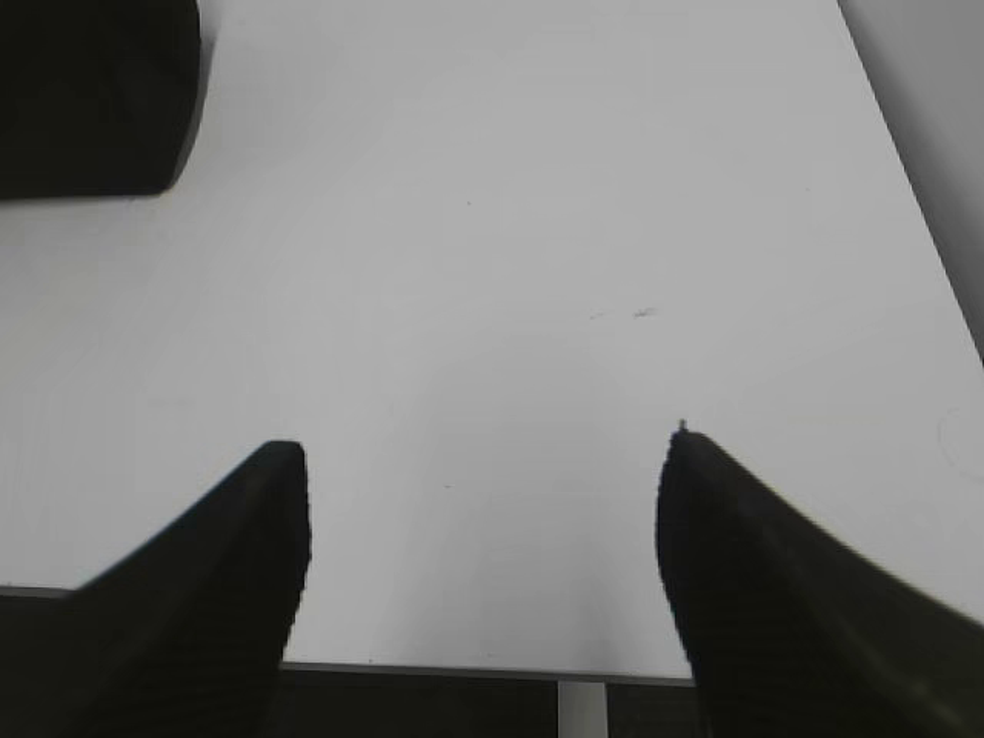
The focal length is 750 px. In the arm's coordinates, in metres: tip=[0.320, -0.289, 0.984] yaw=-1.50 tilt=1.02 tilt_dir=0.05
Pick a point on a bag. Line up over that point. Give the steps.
Bag: at (93, 93)
Going straight down, the gripper lands at: (459, 705)
Error right in the picture ≈ -0.190 m
Error up in the picture ≈ 0.277 m
Picture right, in the arm's axes = (cos(yaw), sin(yaw)) = (cos(-1.50), sin(-1.50)) = (0.071, -0.997)
Picture up, in the arm's axes = (-sin(yaw), cos(yaw)) = (0.997, 0.071)
Move = error right × picture right + error up × picture up = -0.190 × (0.071, -0.997) + 0.277 × (0.997, 0.071) = (0.263, 0.209) m
Target = tip + move = (0.320, -0.289) + (0.263, 0.209) = (0.583, -0.080) m
Distance to move = √(0.263² + 0.209²) = 0.336 m
Lined up before moving (within 0.02 m)? 0.336 ≥ 0.02, so no
